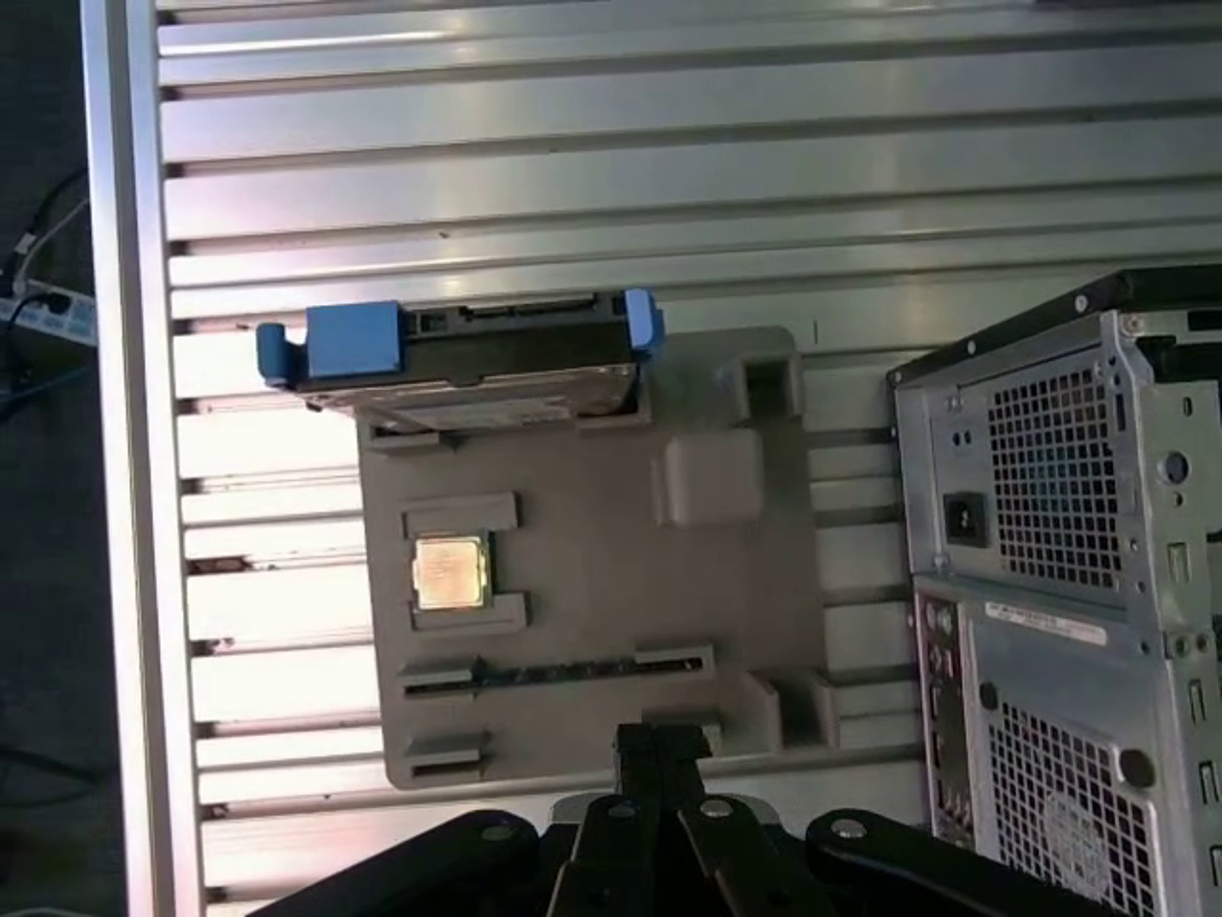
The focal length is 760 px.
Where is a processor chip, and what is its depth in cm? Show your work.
Position in the image: (451, 564)
Endpoints: (413, 574), (487, 574)
Size in the image = 487 - 413 = 74 px
Physical size ~ 3.5 cm
Distance from the camera = focal length * physical size / size in the image = 760 * 3.5 / 74 = 35.9 cm
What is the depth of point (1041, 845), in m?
0.273
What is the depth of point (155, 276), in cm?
37.6
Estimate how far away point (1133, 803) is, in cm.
22.4
